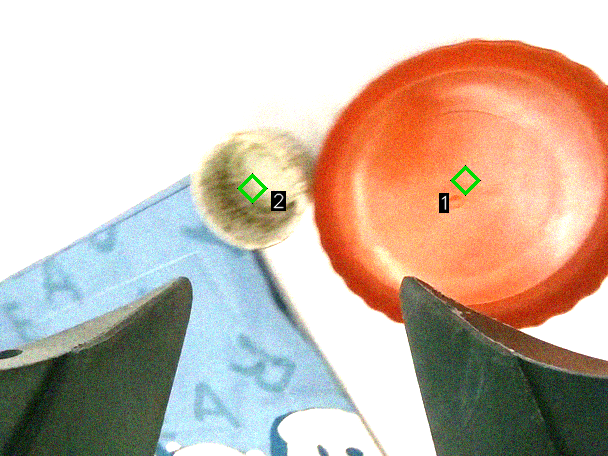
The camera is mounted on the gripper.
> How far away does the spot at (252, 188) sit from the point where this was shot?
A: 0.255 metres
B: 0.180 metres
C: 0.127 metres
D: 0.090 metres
A
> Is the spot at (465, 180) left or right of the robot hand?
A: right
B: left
A
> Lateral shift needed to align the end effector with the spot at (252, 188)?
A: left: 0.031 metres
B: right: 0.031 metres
A
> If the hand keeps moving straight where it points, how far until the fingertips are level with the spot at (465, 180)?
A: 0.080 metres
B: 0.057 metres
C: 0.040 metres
A
